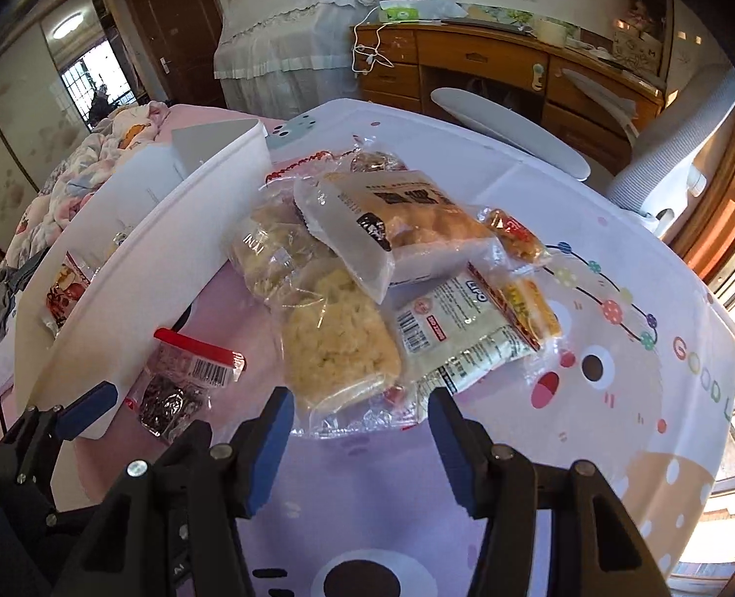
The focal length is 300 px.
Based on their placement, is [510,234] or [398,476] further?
[510,234]

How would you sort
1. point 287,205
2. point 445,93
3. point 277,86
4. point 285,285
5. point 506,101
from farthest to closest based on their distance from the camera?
point 277,86, point 506,101, point 445,93, point 287,205, point 285,285

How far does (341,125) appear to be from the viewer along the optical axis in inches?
14.15

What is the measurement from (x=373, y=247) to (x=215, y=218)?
0.468 feet

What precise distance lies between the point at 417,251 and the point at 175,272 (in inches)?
6.86

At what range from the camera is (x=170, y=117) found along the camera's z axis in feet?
4.13

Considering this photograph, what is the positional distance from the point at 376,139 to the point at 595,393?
332mm

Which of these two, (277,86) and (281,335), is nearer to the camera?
(281,335)

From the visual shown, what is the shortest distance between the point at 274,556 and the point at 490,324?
178 mm

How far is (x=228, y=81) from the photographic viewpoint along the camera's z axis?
1.70 meters

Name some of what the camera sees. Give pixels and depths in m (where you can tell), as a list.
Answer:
- grey chair [678, 139]
- pale yellow crumbly cake [335, 340]: 0.147 m
- wooden dresser [482, 61]
- cartoon-print tablecloth [605, 370]: 0.144 m
- large bread bag [408, 227]: 0.146 m

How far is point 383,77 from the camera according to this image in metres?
1.01

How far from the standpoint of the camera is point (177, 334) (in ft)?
0.64

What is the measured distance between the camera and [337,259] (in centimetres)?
18.5

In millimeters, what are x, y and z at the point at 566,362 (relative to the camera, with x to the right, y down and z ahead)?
(123, 37, 153)

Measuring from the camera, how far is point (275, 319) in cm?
17.5

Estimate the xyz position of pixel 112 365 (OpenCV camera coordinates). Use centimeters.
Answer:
(-19.0, 4.7, 16.0)

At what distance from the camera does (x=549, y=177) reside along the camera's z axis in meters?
0.25
